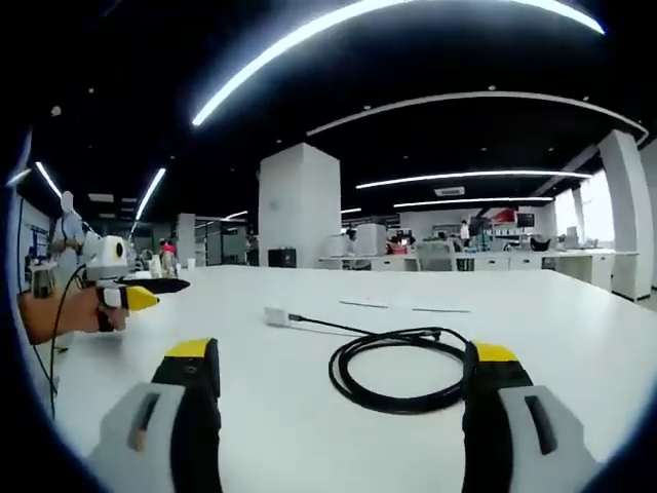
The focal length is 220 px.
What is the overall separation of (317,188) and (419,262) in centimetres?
210.9

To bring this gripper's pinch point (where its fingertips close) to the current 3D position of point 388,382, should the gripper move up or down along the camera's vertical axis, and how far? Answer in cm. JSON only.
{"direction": "down", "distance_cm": 7.2}

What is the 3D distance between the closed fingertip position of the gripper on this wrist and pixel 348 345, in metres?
0.138

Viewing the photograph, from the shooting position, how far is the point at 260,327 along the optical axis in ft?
1.112

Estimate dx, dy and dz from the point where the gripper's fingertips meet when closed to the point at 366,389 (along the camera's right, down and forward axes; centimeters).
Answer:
(1.1, 6.4, 3.1)

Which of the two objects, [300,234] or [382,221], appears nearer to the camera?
[300,234]

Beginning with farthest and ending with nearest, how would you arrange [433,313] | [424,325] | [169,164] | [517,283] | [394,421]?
[169,164] > [517,283] > [433,313] > [424,325] > [394,421]

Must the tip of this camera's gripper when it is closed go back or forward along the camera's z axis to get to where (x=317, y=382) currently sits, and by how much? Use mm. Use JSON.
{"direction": "forward", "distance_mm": 56}

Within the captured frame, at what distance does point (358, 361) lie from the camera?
8.94 inches

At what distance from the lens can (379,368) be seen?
20.8 centimetres

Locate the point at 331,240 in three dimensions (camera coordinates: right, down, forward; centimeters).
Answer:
(-13.8, -14.1, 308.3)

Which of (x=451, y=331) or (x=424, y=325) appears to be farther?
(x=424, y=325)

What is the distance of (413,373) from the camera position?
18.9 centimetres

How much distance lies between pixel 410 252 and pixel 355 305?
2.916 meters

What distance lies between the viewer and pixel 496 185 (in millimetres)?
4462

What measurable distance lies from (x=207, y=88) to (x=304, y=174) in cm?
196.7

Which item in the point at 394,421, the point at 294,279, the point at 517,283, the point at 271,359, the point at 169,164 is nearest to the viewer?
the point at 394,421

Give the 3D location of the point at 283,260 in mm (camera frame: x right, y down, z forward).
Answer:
(-805, 135, 2997)

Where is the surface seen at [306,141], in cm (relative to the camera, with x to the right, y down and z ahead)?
(-57.4, -183.0, 326.7)

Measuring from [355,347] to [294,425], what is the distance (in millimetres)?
140

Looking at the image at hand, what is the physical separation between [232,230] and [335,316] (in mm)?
6137

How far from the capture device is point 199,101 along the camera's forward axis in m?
1.749

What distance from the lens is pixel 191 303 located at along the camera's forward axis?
45.4 cm

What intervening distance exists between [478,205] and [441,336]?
19.711 ft

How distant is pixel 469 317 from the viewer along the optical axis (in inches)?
12.84

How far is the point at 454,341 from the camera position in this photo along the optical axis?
248 mm
